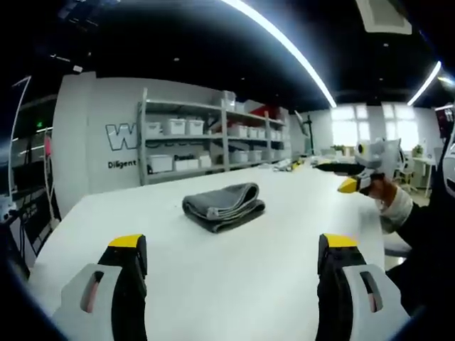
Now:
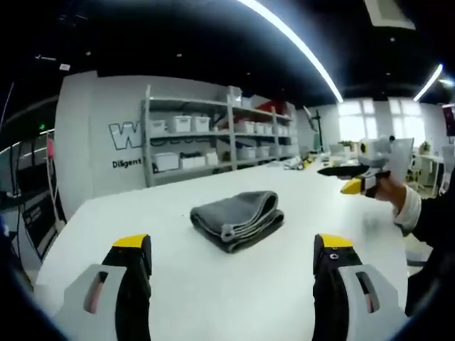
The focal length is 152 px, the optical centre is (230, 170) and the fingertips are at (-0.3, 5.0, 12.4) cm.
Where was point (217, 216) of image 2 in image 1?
[205, 203]
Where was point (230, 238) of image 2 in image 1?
[214, 218]
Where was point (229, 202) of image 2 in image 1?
[217, 193]
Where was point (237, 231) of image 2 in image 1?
[221, 214]
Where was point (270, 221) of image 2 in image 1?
[251, 208]
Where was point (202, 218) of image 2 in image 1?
[193, 204]
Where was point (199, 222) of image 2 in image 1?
[189, 209]
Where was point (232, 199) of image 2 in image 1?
[219, 191]
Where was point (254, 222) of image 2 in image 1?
[237, 207]
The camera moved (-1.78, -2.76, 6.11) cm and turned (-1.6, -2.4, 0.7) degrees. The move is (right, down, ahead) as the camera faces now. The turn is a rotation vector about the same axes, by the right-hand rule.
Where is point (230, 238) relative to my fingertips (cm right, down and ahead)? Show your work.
Same point in image 1: (214, 218)
Lens distortion: too large to triangulate
Depth by eye ~ 23.9 cm
Right of the camera ~ 0.1 cm
Down from the camera ~ 11.5 cm
From the fingertips = (right, down, depth) - fingertips = (0.1, 11.5, 23.9) - (-0.3, 5.0, 12.4) = (0.4, 6.5, 11.5) cm
Between the fingers? no
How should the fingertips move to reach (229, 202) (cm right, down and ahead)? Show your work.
Same point in image 1: (217, 193)
Lens distortion: too large to triangulate
Depth by eye ~ 37.3 cm
Right of the camera ~ -0.1 cm
Down from the camera ~ 8.1 cm
From the fingertips = (right, down, depth) - fingertips = (-0.1, 8.1, 37.3) - (-0.3, 5.0, 12.4) = (0.2, 3.1, 24.9) cm
Between the fingers? no
